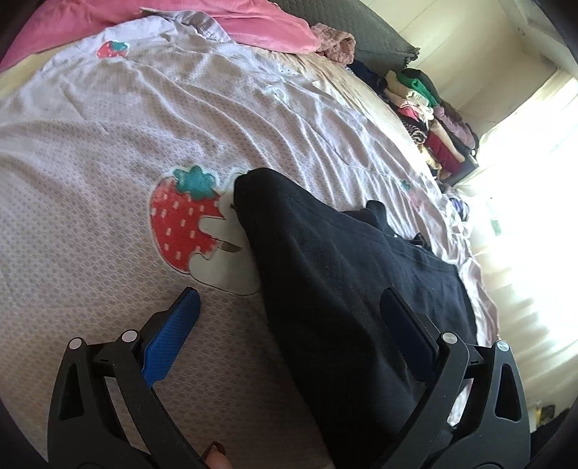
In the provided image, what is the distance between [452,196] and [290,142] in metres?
1.718

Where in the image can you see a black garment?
(343,271)

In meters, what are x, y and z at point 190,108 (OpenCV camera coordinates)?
(-0.092, -0.115, 0.172)

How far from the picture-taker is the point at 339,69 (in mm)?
1049

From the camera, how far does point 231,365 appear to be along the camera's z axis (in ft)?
0.327

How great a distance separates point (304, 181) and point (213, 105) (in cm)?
12.2

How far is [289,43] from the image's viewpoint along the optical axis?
0.558 metres

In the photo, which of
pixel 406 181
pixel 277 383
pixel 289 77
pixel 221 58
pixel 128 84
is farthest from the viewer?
pixel 406 181

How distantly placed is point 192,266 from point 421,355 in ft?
0.395

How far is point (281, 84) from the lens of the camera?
0.278 metres

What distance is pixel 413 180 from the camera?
0.424m

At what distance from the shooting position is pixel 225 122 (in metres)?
0.184

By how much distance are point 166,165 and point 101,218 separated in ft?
0.194

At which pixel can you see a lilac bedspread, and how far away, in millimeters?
(108,162), 107 millimeters

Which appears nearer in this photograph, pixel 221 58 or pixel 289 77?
pixel 221 58

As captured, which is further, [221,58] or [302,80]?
[302,80]

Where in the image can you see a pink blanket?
(216, 18)

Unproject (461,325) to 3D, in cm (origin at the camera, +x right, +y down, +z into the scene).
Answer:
(25.5, 14.1, 23.3)

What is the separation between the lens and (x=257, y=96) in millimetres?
234

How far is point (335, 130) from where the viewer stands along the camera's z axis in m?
0.304
